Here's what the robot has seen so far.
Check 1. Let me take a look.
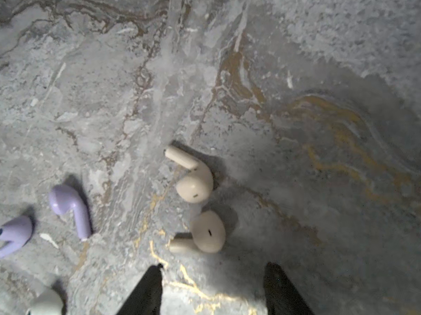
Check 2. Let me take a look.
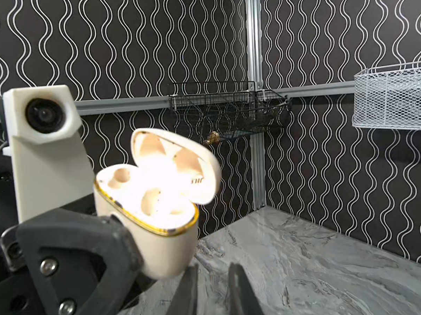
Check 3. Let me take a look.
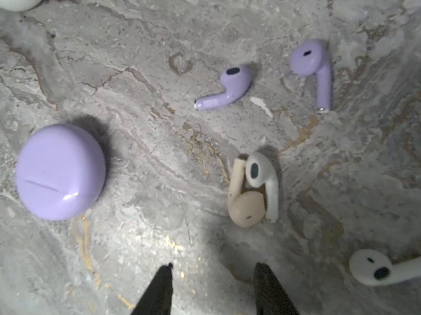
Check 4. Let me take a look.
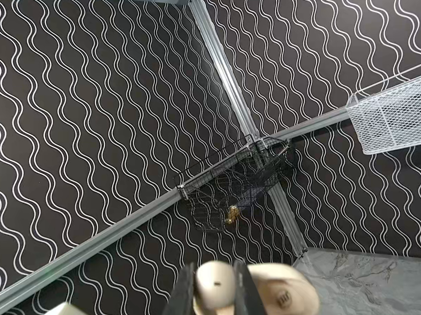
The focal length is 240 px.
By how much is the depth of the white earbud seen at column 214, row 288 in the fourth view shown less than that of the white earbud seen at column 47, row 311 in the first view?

5.4cm

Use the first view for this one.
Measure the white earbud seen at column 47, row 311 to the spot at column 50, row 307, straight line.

0.2cm

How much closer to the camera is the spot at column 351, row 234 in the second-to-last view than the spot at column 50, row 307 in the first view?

2.4cm

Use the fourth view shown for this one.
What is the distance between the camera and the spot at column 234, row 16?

76.9cm

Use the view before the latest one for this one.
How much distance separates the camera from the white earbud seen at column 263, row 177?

11.0cm

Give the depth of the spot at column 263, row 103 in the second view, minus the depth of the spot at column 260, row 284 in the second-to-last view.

73.6cm

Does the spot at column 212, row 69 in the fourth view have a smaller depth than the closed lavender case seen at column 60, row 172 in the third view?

no

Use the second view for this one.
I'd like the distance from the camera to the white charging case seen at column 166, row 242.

8.4cm

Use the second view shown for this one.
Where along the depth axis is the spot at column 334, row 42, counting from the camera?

63.5cm

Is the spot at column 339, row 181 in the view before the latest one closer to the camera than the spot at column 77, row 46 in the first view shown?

yes

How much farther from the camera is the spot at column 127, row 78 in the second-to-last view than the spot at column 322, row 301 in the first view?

2.9cm

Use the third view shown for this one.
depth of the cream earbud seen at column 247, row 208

11.8cm

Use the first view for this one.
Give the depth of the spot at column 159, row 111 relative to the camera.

12.4cm

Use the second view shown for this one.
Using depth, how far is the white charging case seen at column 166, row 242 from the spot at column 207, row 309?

46.5cm

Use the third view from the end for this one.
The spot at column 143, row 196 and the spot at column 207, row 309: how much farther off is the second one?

38.2cm

